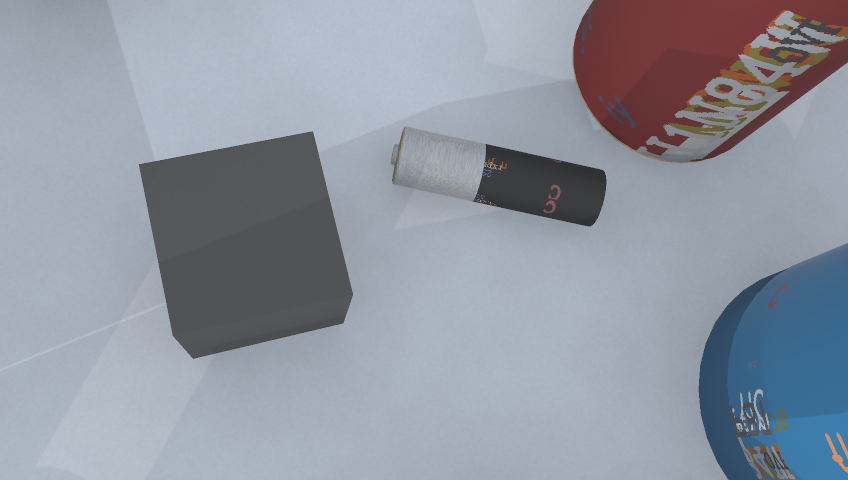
What is the distance between the camera and the point at (415, 157)? (Unit: cm) Say it as you would aloud. -> twenty centimetres
Which is farther out, the battery at (498, 176) or the block at (246, 244)? -> the battery
Compute the depth of the point at (134, 187) in camera coordinates. (Unit: cm) Say it as you would aloud. -> twenty-one centimetres
From where this photo was taken, how far away is the point at (125, 257)? (Unit: cm) Say it as you would aloud. -> twenty centimetres
Work out how far the point at (370, 342) is from the camera's viewpoint. (Unit: cm) Say it as you would aloud. -> twenty-one centimetres
What is the depth value of the point at (771, 458)? (Unit: cm) Say it as you would aloud. -> nineteen centimetres
From where this photo was taken, how far away is the point at (763, 339)? (Unit: cm) Say it as you would aloud. -> nineteen centimetres
Determine whether the point at (702, 369) is located at a distance greater than 9 centimetres from the camera. Reply YES or NO. -> YES
